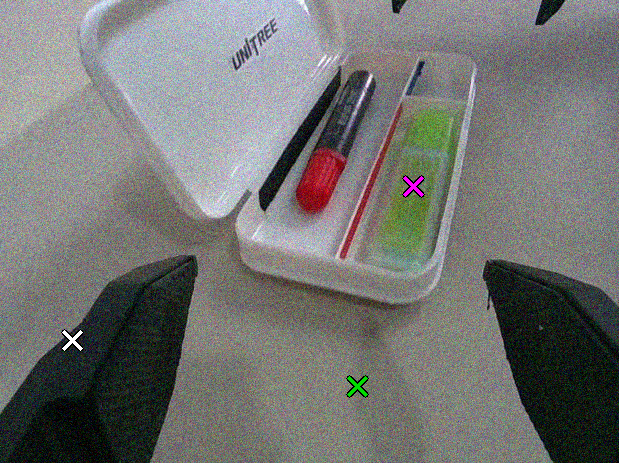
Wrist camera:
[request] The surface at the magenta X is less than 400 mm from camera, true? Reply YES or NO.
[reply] YES.
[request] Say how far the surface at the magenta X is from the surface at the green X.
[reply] 91 mm.
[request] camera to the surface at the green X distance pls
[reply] 133 mm.
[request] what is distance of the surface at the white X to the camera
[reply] 63 mm.
